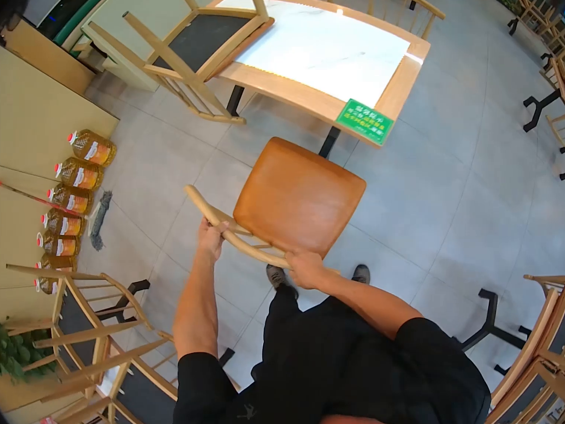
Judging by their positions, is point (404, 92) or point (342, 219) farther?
point (342, 219)

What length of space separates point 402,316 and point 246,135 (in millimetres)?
1392

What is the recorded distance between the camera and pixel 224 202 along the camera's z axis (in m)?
1.500

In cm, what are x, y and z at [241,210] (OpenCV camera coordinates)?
(-16.5, -0.6, 91.4)

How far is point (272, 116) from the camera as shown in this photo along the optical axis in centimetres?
144.0

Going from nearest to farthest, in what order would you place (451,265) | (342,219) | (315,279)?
1. (315,279)
2. (342,219)
3. (451,265)

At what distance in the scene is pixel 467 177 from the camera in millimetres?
1134

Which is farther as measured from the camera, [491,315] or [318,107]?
[491,315]

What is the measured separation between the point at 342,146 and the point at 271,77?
29.94 inches

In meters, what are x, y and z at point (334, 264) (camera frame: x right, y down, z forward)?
(0.291, 0.295, 1.253)

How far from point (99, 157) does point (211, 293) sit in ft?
6.151

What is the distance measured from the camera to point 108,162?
1610 millimetres

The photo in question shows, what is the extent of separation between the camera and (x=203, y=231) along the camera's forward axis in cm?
53.4

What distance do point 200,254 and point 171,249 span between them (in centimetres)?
115.2

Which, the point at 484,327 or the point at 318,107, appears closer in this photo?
the point at 318,107

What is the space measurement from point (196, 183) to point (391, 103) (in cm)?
128.2

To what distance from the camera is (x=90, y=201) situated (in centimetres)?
158.8

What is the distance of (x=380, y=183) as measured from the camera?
4.137 ft

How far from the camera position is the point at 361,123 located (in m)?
0.595

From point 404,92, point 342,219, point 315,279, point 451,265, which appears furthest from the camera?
point 451,265

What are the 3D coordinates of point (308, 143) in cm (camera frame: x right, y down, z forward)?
(16.5, -43.8, 141.6)

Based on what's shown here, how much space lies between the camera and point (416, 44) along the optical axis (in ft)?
1.958

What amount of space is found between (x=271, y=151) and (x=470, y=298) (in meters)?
1.569
